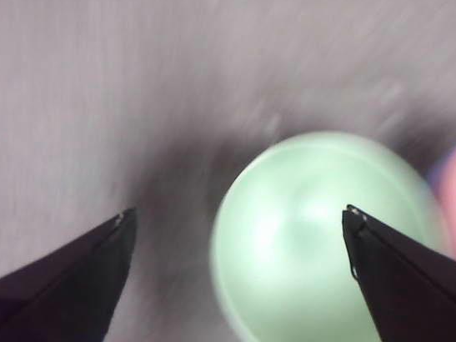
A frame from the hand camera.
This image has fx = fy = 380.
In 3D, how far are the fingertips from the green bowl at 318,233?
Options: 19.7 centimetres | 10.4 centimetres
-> 19.7 centimetres
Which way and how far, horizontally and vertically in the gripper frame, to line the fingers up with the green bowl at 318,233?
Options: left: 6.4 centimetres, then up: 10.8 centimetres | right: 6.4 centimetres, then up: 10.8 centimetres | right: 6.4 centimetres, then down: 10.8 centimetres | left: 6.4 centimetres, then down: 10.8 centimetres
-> right: 6.4 centimetres, then down: 10.8 centimetres
